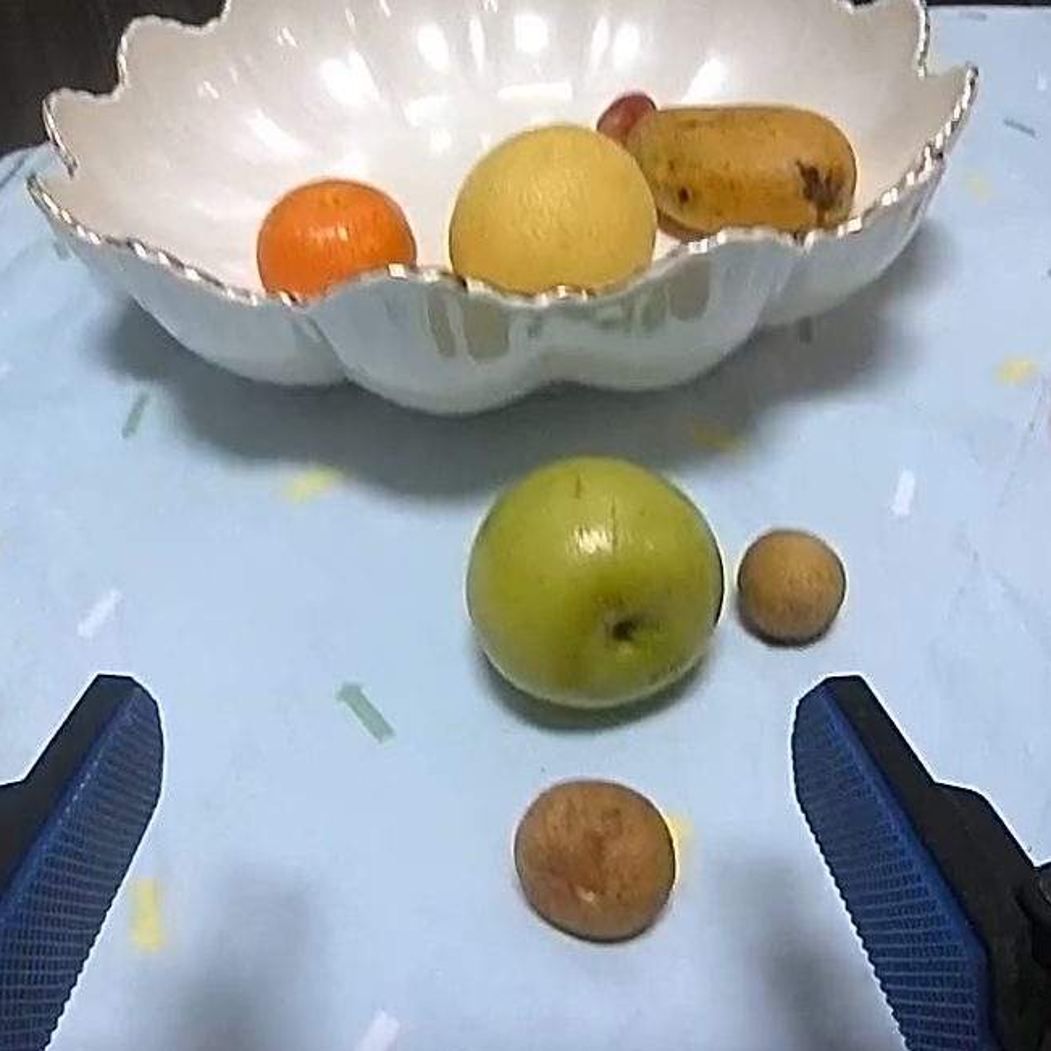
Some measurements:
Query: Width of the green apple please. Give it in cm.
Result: Best guess: 4.7 cm.
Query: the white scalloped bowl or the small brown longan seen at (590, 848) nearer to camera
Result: Closer: the small brown longan
